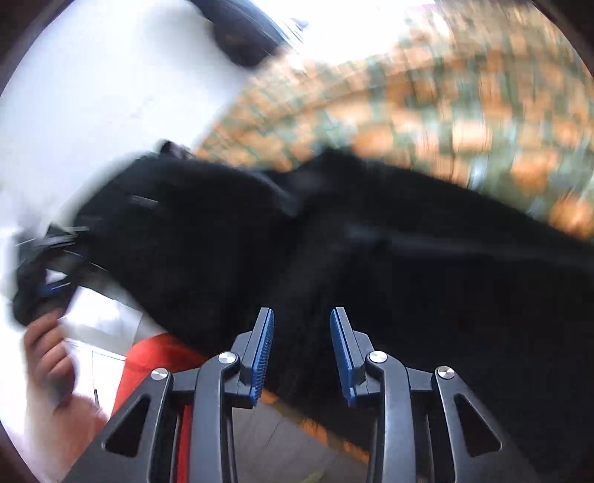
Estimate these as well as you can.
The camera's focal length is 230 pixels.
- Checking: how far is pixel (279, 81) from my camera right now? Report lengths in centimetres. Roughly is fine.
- 60 centimeters.
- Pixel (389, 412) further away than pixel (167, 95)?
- No.
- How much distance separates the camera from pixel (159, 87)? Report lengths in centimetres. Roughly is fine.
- 146 centimeters.
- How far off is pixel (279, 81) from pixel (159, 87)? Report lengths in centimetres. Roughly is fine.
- 185 centimeters.
